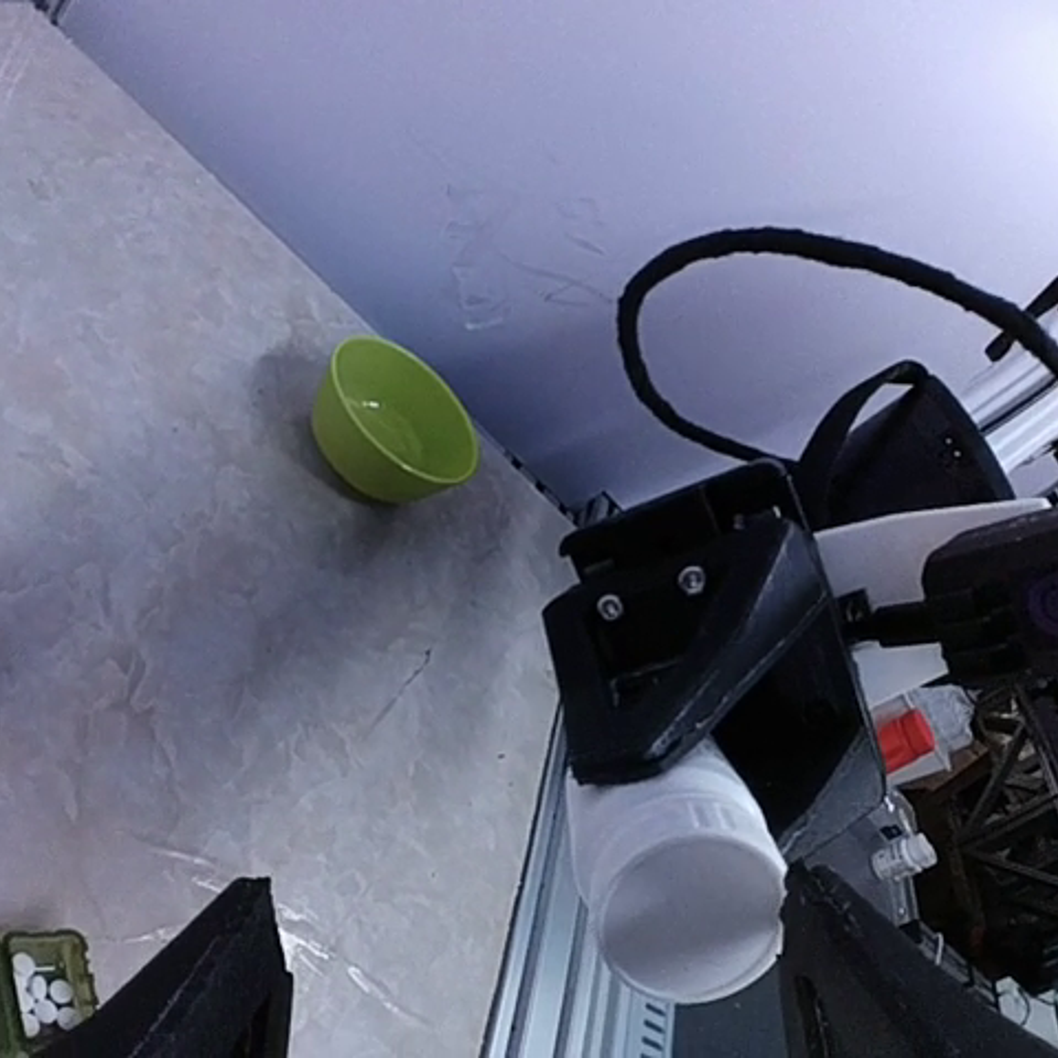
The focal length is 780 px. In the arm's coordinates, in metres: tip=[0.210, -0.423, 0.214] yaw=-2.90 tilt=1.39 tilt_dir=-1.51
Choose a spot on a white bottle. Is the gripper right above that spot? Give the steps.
White bottle: at (679, 865)
Where the gripper would land: (96, 1038)
Error right in the picture: about 0.014 m
Error up in the picture: about 0.007 m
Picture right, in the arm's axes = (cos(yaw), sin(yaw)) = (cos(-2.90), sin(-2.90)) = (-0.971, -0.239)
Picture up, in the arm's axes = (-sin(yaw), cos(yaw)) = (0.239, -0.971)
Move = error right * picture right + error up * picture up = 0.014 * (-0.971, -0.239) + 0.007 * (0.239, -0.971) = (-0.012, -0.010) m
Goal = tip + move = (0.210, -0.423) + (-0.012, -0.010) = (0.198, -0.433) m
Distance to move = sqrt((-0.012)^2 + (-0.010)^2) = 0.016 m
Lined up (within 0.02 m)? 0.016 < 0.02, so yes
